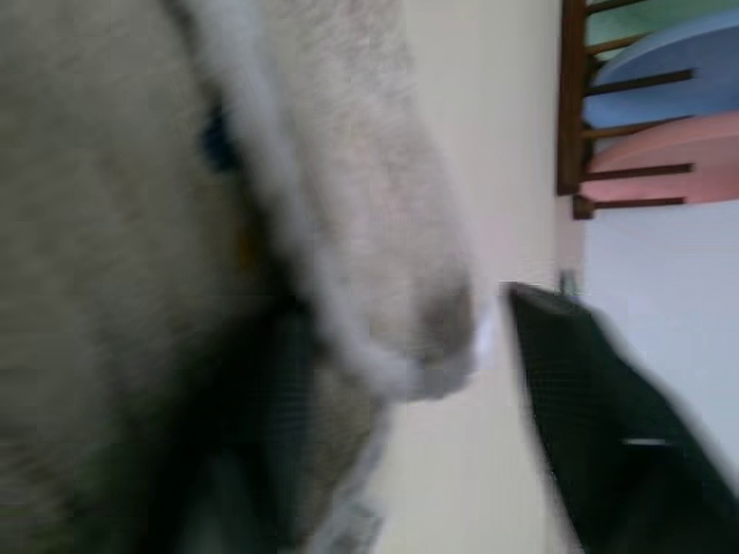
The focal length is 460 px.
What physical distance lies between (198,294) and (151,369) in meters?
0.01

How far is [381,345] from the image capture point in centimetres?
9.1

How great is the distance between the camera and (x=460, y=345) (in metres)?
0.11

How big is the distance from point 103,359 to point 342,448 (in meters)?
0.05

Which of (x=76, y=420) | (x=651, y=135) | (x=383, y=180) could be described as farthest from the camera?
(x=651, y=135)

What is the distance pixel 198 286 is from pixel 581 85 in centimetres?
43.9

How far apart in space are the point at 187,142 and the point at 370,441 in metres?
0.07

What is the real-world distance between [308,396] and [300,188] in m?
0.04

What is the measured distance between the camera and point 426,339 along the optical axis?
0.10 metres

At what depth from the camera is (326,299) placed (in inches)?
3.26

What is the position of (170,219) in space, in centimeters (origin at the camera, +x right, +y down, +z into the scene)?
(-2.9, -0.9, 6.9)

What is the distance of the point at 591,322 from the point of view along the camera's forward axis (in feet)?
0.26

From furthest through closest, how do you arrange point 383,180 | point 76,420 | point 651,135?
point 651,135 > point 383,180 > point 76,420

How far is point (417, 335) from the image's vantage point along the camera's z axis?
100 millimetres

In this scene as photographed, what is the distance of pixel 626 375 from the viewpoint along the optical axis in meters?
0.07

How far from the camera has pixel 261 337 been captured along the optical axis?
0.241ft

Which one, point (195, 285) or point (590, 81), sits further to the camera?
point (590, 81)

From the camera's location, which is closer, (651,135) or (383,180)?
(383,180)

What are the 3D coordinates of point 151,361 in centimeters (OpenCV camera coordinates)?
(-3.1, 1.2, 6.6)

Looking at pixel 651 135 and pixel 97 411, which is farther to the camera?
pixel 651 135

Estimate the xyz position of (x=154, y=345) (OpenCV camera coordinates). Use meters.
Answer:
(-0.031, 0.010, 0.066)

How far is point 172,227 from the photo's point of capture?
0.07 meters
